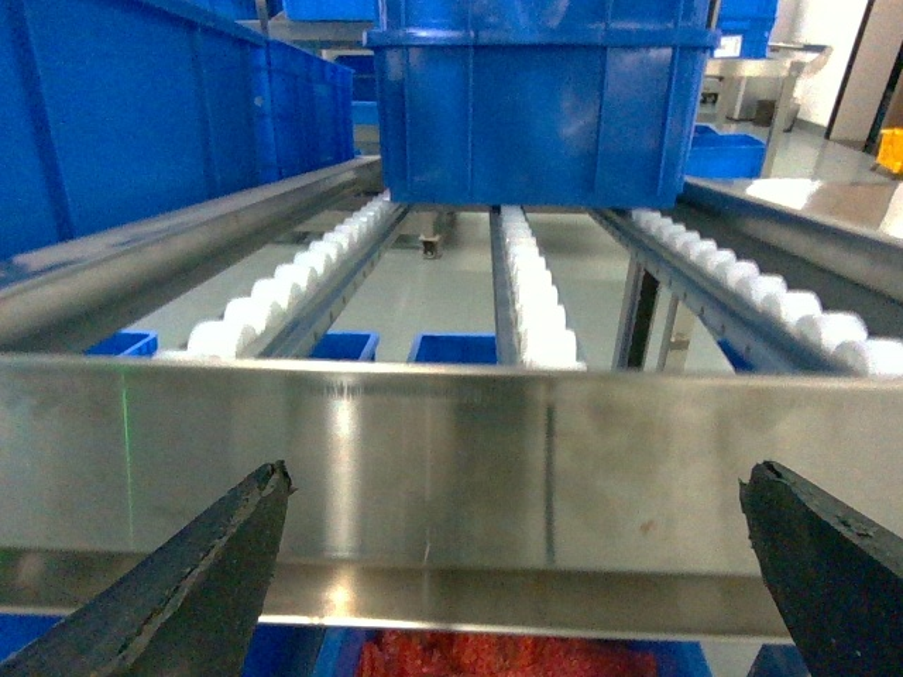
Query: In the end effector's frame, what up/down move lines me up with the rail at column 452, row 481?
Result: 5.6 cm down
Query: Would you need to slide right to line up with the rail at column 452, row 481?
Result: No
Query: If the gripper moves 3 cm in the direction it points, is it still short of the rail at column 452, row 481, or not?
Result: Yes
